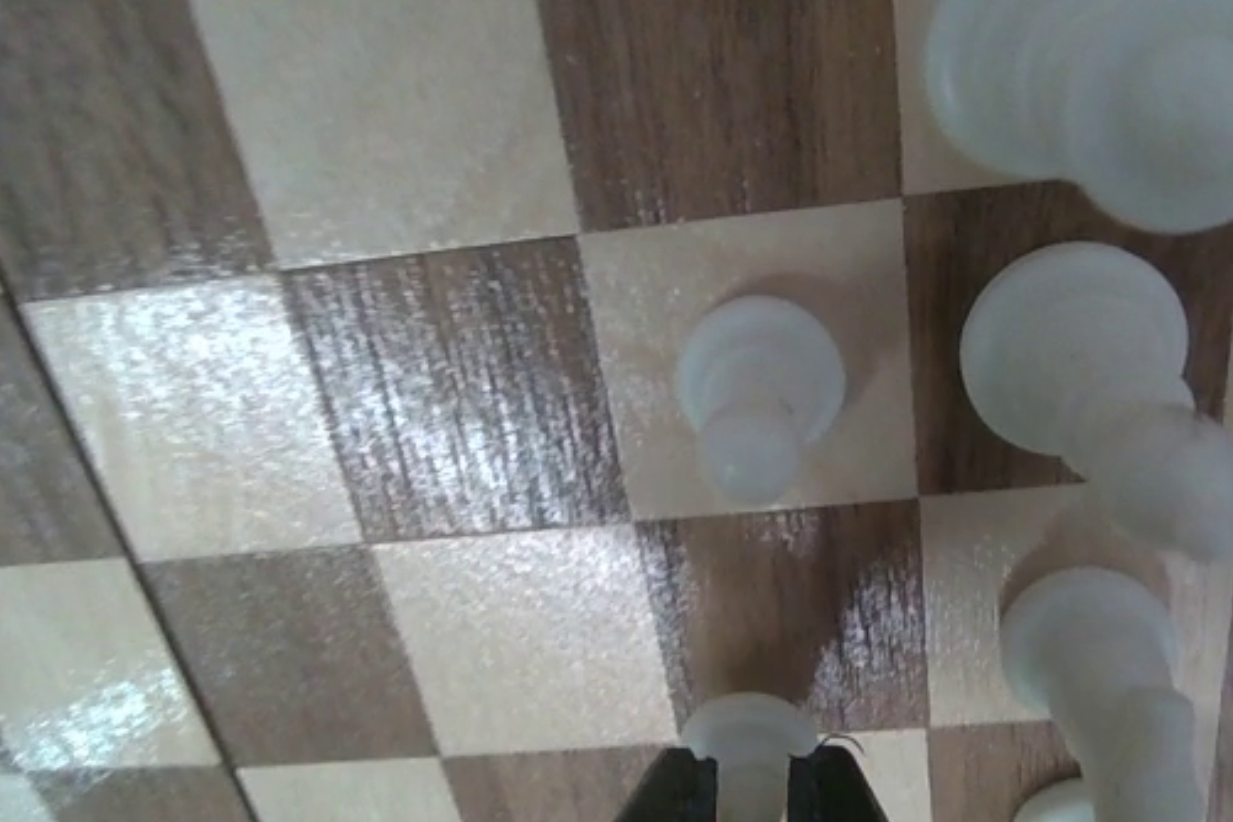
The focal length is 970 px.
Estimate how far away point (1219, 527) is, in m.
0.062
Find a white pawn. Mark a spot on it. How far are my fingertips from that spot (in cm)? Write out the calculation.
Where the fingertips would meet: pixel (757, 802), depth: about 9.5 cm
White pawn: pixel (754, 439), depth: about 7.4 cm
Ahead = object depth - fingertip depth = 7.4 - 9.5 = -2.1 cm
Right of the fingertips: about 0.0 cm
Down from the fingertips: about -3.6 cm
Straight-line distance = sqrt(ahead^2 + right^2 + down^2) = sqrt((-2.1)^2 + 0.0^2 + (-3.6)^2) = 4.2 cm
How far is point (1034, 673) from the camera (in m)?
0.100
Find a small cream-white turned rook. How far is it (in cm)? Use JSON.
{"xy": [1165, 87], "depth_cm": 4.6}
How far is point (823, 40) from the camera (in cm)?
8.1
